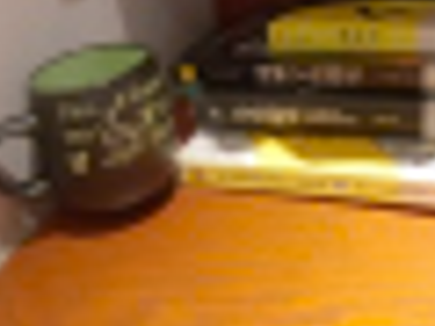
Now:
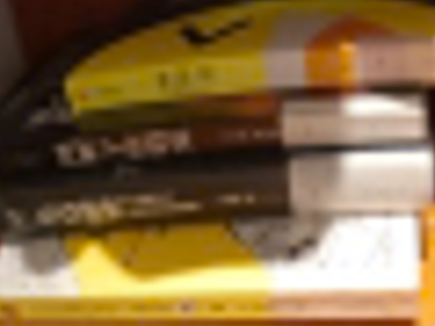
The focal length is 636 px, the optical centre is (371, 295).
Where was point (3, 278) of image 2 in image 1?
[197, 151]
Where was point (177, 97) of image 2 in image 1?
[351, 49]
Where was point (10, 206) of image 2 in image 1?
[211, 103]
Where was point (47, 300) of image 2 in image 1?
[230, 169]
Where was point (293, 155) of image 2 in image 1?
[428, 97]
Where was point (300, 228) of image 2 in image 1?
[426, 146]
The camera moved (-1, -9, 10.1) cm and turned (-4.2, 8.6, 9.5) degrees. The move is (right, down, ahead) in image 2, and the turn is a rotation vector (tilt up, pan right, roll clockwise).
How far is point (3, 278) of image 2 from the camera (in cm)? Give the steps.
In image 1: (197, 151)
Lens distortion: too large to triangulate
Depth ≈ 27.7 cm
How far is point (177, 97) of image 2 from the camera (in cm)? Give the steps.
In image 1: (351, 49)
Lens distortion: too large to triangulate
Depth ≈ 28.0 cm
